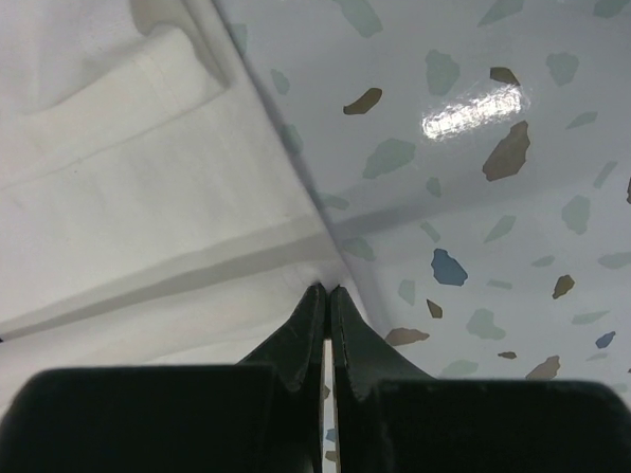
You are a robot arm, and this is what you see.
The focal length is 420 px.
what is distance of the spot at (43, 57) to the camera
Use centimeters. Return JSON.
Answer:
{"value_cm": 14.5}
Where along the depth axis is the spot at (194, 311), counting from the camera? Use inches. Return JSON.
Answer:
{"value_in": 7.8}
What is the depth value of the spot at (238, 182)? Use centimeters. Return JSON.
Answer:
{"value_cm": 16.2}
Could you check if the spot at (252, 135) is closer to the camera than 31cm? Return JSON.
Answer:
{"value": true}
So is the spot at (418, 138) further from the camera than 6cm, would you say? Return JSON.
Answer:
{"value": true}
